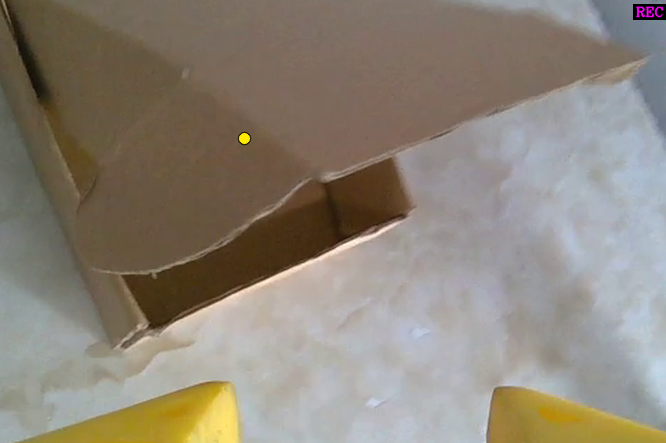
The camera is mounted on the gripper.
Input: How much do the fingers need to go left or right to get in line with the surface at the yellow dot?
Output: 0.023 m left
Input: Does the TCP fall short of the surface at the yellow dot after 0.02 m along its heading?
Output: yes
